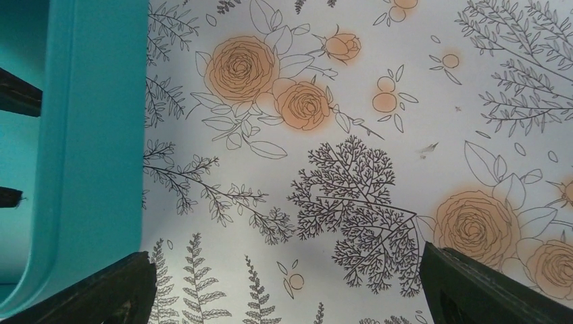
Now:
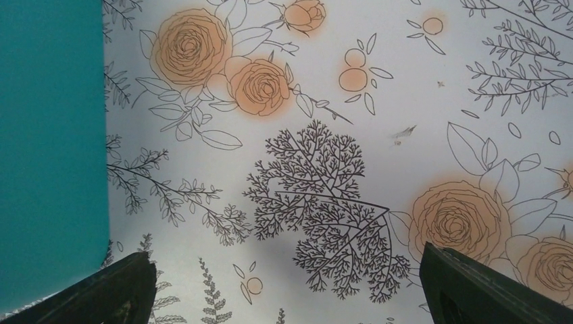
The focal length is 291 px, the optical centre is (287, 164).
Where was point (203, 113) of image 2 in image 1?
[252, 126]
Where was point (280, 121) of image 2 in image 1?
[321, 135]
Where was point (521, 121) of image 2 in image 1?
[525, 142]
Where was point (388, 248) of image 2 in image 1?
[416, 247]
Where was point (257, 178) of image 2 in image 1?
[300, 184]
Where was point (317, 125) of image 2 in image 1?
[354, 139]
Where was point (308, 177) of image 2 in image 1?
[346, 185]
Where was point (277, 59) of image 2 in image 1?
[319, 82]
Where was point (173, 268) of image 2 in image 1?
[220, 265]
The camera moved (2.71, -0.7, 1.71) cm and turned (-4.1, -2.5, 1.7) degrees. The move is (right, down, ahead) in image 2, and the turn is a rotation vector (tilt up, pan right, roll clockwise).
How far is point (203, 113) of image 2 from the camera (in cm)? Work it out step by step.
Same point in image 1: (252, 126)
Lens distortion: small
With the camera's turn undone = (252, 126) rotated by (4.1, 2.5, -1.7) degrees = (263, 106)
Shift in x = 263 - 203 = 60 px
Pixels from centre = 263 - 287 = -24 px
Depth = (focal length * move right - pixels from centre * move ahead) / shift = (291 * 2.71 - (-24) * 1.71) / 60 = (788.61 - (-41.04)) / 60 = 829.65 / 60 = 13.8 cm
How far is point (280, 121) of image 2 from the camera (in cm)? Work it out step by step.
Same point in image 1: (321, 135)
Lens distortion: small
With the camera's turn undone = (321, 135) rotated by (4.1, 2.5, -1.7) degrees = (333, 112)
Shift in x = 333 - 280 = 53 px
Pixels from centre = 333 - 287 = 46 px
Depth = (focal length * move right - pixels from centre * move ahead) / shift = (291 * 2.71 - 46 * 1.71) / 53 = (788.61 - 78.66) / 53 = 709.95 / 53 = 13.4 cm
